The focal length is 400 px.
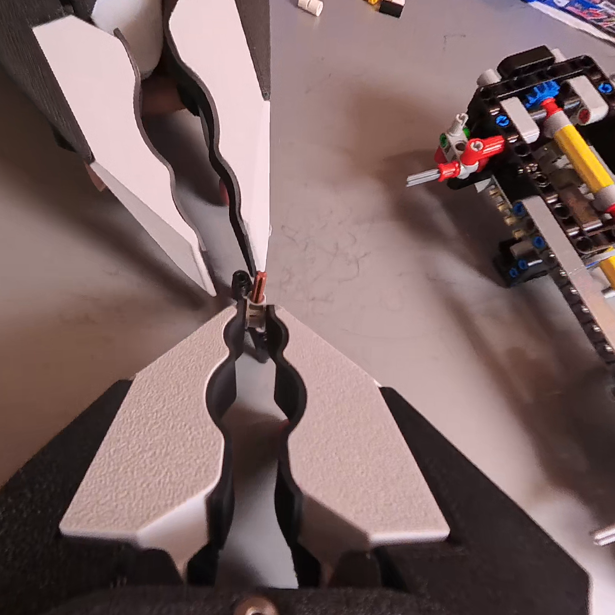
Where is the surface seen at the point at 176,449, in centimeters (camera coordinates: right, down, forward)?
(-2.6, 2.8, 7.3)

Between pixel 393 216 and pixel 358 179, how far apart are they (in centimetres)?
3.0

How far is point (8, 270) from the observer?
0.537 feet

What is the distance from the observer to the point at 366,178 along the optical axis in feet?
0.769

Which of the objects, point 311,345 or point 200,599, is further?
point 311,345

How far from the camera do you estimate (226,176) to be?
6.10 inches

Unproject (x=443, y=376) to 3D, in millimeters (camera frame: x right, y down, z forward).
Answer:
(60, 32, 183)

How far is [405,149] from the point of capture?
0.252 m

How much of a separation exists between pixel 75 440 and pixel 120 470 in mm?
13

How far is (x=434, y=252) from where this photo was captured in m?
0.218

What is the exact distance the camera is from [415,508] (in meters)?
0.067

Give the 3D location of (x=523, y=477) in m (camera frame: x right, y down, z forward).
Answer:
(0.087, 0.071, 0.168)

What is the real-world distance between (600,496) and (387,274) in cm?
12.8

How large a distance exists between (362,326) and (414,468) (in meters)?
0.114

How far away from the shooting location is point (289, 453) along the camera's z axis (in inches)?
2.95

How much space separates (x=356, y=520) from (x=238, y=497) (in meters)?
0.091

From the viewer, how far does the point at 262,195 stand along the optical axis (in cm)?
15.9

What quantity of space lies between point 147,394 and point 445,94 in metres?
0.282

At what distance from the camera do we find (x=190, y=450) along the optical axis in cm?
7.3
